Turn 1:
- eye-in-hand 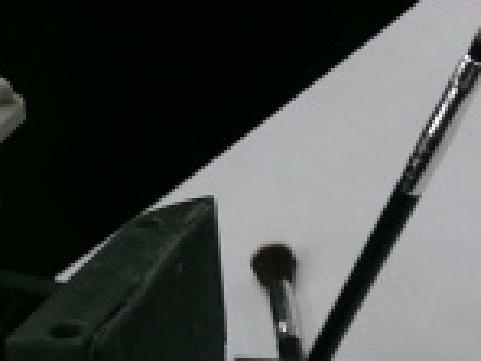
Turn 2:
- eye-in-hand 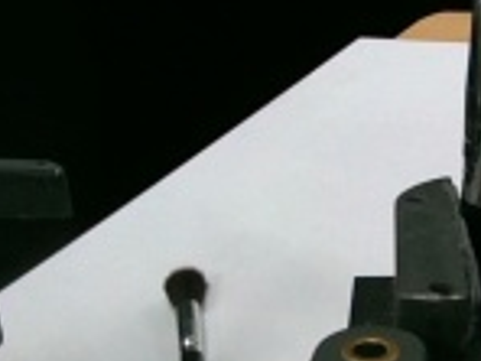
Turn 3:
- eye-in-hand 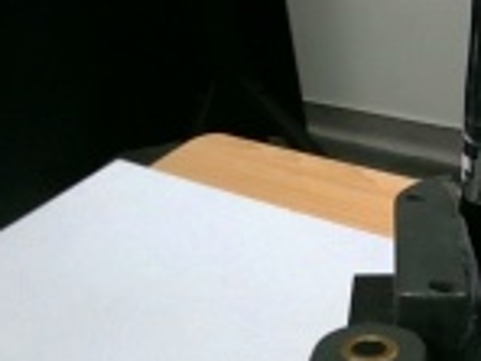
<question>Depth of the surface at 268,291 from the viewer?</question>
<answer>45.2 cm</answer>
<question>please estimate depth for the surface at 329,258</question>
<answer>46.3 cm</answer>
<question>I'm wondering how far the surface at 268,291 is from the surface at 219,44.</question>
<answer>116.0 cm</answer>
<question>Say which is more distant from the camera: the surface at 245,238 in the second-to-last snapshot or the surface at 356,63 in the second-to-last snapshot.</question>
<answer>the surface at 356,63 in the second-to-last snapshot</answer>
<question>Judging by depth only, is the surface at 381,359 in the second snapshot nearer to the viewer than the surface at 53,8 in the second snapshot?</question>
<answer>yes</answer>
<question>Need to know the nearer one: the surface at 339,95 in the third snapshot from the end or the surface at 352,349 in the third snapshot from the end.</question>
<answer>the surface at 352,349 in the third snapshot from the end</answer>
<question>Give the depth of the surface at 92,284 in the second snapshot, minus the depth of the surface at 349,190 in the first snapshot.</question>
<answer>8.2 cm</answer>
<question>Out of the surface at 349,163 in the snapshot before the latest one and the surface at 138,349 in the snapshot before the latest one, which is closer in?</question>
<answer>the surface at 138,349 in the snapshot before the latest one</answer>
